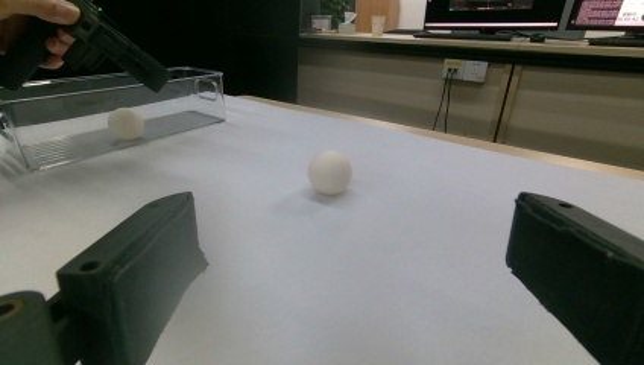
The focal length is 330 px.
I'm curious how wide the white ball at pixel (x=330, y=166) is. 3.7cm
